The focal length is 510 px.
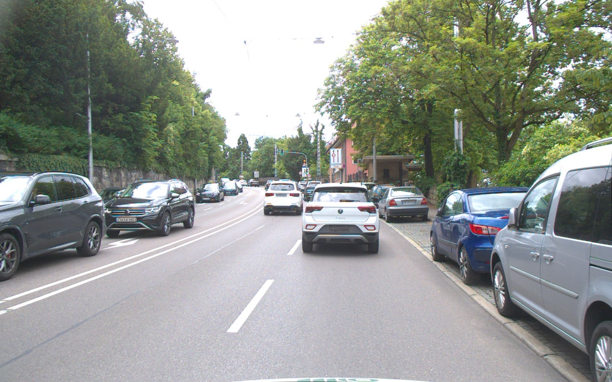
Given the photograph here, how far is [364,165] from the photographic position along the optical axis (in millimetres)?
49595

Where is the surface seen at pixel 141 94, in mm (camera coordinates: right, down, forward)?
(-10254, -5371, 31095)

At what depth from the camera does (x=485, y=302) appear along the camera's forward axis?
6762mm

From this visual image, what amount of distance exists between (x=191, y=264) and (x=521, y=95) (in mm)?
14704

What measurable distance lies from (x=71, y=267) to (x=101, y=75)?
59.2ft

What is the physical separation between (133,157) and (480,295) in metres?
27.2

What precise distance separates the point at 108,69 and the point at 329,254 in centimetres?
2050

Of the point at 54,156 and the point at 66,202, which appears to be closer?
the point at 66,202

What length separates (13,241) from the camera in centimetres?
843

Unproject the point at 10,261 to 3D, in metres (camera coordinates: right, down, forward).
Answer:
(-4.87, 1.14, 8.35)

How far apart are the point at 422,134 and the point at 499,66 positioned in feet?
63.2

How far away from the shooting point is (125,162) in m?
30.0

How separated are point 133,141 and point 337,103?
12.6 meters

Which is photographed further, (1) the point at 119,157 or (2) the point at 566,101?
(1) the point at 119,157

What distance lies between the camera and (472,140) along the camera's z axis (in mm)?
34381

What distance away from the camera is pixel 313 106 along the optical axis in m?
32.9

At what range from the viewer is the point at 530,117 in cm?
2160

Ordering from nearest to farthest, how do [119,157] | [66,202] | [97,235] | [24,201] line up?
[24,201] < [66,202] < [97,235] < [119,157]

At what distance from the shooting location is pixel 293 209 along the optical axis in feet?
80.0

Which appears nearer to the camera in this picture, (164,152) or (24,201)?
(24,201)

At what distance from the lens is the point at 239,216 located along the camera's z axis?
79.8 ft

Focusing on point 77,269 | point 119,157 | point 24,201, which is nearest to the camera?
point 24,201

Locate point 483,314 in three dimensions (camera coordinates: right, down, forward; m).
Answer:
(2.09, 1.47, 6.23)
